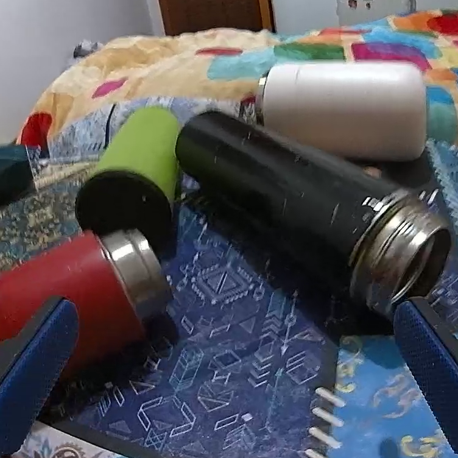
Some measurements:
Suppose a light puff of air blows the black flask @ column 307, row 207 slightly toward the camera's right. Do the black flask @ column 307, row 207 and the green cup @ column 134, row 175 end up further apart or closer together?
Answer: further apart
Moving sideways at a steady speed, the green cup @ column 134, row 175 would exit the picture slowest by heading which way, left or right?
Answer: right
To centre the black flask @ column 307, row 207 by extending the frame, which side should I extend, right or left?
Answer: right
